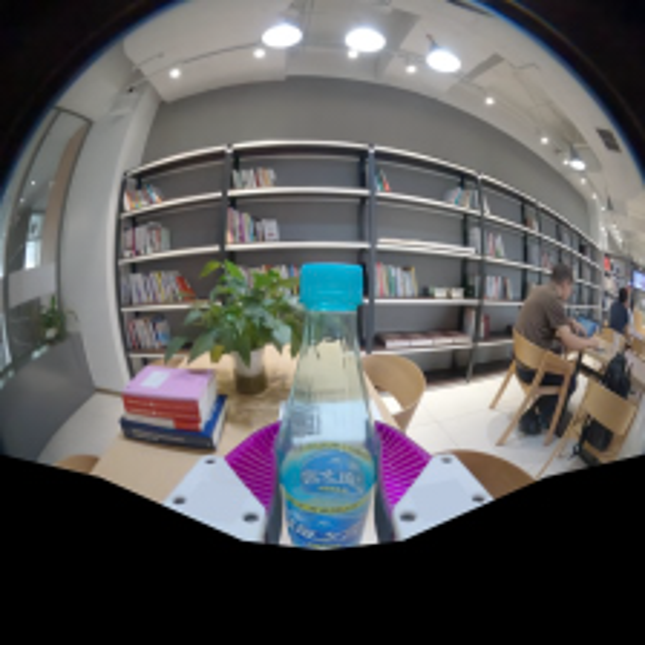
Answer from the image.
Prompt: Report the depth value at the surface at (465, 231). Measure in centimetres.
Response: 208.7 centimetres.

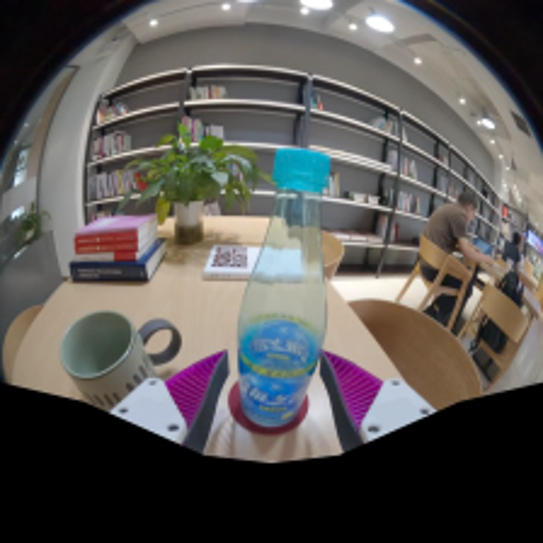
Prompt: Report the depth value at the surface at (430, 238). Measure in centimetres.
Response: 127.4 centimetres.

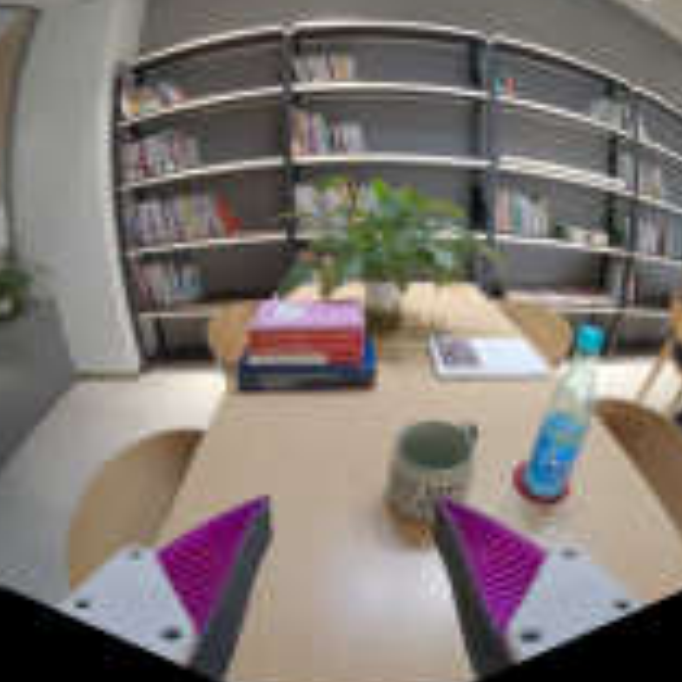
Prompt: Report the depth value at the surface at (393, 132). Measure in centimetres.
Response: 199.6 centimetres.

